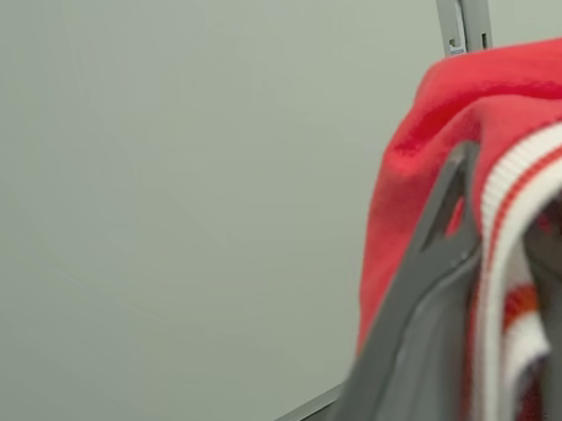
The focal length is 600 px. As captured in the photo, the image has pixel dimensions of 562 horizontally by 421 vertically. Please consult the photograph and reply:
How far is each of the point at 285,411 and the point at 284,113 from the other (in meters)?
0.393

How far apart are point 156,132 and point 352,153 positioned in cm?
22.9

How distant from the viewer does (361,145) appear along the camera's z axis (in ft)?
2.565

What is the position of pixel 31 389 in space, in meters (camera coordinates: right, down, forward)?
(-0.242, 0.178, 0.737)

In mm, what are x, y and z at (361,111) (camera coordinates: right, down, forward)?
(99, -124, 769)

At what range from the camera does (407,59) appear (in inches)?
30.27

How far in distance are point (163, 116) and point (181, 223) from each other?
0.121m

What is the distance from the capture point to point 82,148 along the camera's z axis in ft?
2.247

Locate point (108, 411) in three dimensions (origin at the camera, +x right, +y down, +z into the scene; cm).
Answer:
(-17.7, 21.7, 77.3)

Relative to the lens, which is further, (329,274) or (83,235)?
(329,274)

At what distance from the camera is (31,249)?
698 millimetres

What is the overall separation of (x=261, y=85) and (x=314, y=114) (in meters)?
0.073

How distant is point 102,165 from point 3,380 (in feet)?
0.764

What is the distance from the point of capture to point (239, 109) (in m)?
0.721

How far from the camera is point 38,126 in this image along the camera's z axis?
66.6 centimetres

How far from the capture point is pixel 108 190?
27.69 inches

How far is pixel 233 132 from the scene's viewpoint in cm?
72.7

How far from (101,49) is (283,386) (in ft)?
1.520

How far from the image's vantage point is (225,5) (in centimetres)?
68.5
